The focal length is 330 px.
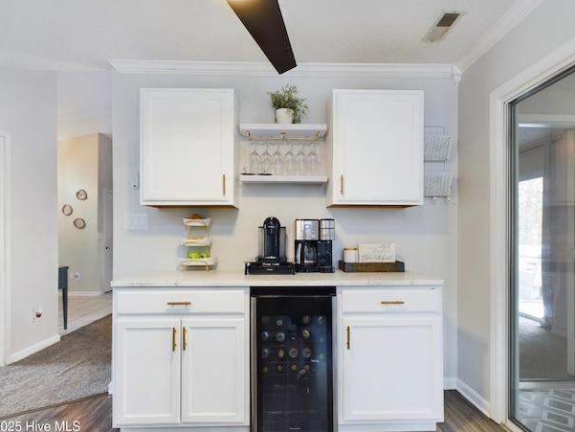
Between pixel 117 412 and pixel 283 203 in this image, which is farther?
pixel 283 203

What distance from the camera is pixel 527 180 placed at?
6.41 feet

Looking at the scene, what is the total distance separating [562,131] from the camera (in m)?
1.71

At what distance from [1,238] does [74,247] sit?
3.49 metres

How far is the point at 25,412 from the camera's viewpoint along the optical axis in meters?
2.27

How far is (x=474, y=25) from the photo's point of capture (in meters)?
2.07

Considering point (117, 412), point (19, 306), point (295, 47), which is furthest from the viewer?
point (19, 306)

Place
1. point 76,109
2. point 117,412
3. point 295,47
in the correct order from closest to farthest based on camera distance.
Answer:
1. point 117,412
2. point 295,47
3. point 76,109

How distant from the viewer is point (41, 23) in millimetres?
2053

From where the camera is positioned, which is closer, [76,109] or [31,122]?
[31,122]

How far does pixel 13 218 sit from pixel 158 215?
5.50ft

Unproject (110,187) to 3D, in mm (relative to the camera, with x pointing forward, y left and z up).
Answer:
(6747, 3580, 580)

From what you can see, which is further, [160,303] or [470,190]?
[470,190]

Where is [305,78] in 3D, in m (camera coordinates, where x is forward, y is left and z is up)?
(2.60, -0.14, 1.07)

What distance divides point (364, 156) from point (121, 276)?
198 cm

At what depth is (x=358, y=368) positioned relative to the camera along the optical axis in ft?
6.37

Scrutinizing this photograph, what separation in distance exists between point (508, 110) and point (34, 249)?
429 centimetres

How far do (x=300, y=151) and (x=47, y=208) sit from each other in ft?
9.46

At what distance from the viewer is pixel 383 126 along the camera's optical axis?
2.24m

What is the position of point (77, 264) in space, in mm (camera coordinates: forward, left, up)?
(6174, 3882, -905)

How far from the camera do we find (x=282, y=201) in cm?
258

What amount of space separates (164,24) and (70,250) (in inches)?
220

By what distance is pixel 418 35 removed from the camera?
2.19 metres
